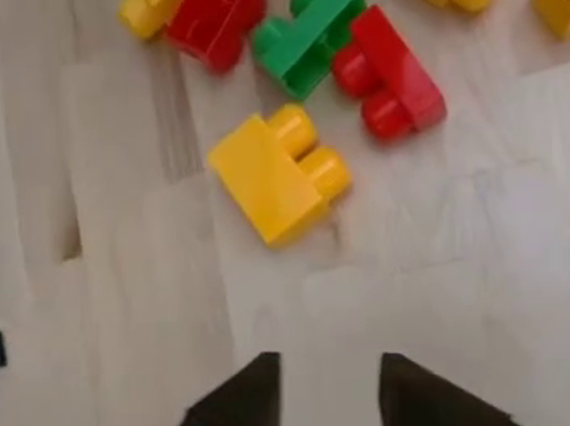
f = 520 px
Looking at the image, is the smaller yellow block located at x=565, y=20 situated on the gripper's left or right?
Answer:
Right.
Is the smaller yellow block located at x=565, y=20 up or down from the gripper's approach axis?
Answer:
Up.
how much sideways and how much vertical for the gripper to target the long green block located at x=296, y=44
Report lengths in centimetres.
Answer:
0.6 centimetres to the left, then 7.7 centimetres up.
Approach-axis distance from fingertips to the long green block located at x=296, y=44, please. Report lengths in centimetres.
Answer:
~20.9 centimetres.
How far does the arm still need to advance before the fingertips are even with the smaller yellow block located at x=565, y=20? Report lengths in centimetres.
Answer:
~19.3 centimetres.
